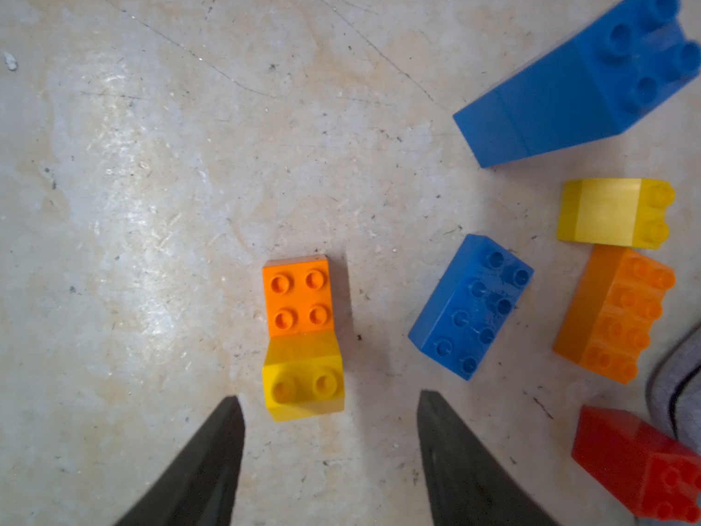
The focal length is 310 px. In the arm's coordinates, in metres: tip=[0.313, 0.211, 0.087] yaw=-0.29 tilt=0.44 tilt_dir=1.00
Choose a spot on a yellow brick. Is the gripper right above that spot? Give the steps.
Yellow brick: pixel (304, 364)
Spot straight below the gripper: (318, 372)
Gap right in the image ≈ -0.006 m
Gap up in the image ≈ 0.002 m
Image right, in the arm's axes = (cos(yaw), sin(yaw)) = (cos(-0.29), sin(-0.29)) = (0.958, -0.286)
Image up, in the arm's axes = (-sin(yaw), cos(yaw)) = (0.286, 0.958)
Move = gap right * image right + gap up * image up = -0.006 * (0.958, -0.286) + 0.002 * (0.286, 0.958) = (-0.005, 0.004) m
New position = tip + move = (0.313, 0.211) + (-0.005, 0.004) = (0.308, 0.215) m
Distance to move = sqrt((-0.005)^2 + 0.004^2) = 0.006 m
Lined up (within 0.02 m)? 0.006 < 0.02, so yes
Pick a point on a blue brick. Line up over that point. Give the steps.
Blue brick: pixel (484, 281)
Spot straight below the gripper: (318, 372)
Gap right in the image ≈ 0.087 m
Gap up in the image ≈ 0.030 m
Image right, in the arm's axes = (cos(yaw), sin(yaw)) = (cos(-0.29), sin(-0.29)) = (0.958, -0.286)
Image up, in the arm's axes = (-sin(yaw), cos(yaw)) = (0.286, 0.958)
Move = gap right * image right + gap up * image up = 0.087 * (0.958, -0.286) + 0.030 * (0.286, 0.958) = (0.092, 0.004) m
New position = tip + move = (0.313, 0.211) + (0.092, 0.004) = (0.405, 0.215) m
Distance to move = sqrt(0.092^2 + 0.004^2) = 0.092 m
Lined up to begin with (within 0.02 m)? 0.092 >= 0.02, so no
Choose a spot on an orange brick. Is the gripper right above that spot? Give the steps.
Orange brick: pixel (626, 283)
Spot straight below the gripper: (318, 372)
Gap right in the image ≈ 0.168 m
Gap up in the image ≈ 0.029 m
Image right, in the arm's axes = (cos(yaw), sin(yaw)) = (cos(-0.29), sin(-0.29)) = (0.958, -0.286)
Image up, in the arm's axes = (-sin(yaw), cos(yaw)) = (0.286, 0.958)
Move = gap right * image right + gap up * image up = 0.168 * (0.958, -0.286) + 0.029 * (0.286, 0.958) = (0.169, -0.020) m
New position = tip + move = (0.313, 0.211) + (0.169, -0.020) = (0.482, 0.191) m
Distance to move = sqrt(0.169^2 + (-0.020)^2) = 0.170 m
Lined up (within 0.02 m)? 0.170 >= 0.02, so no
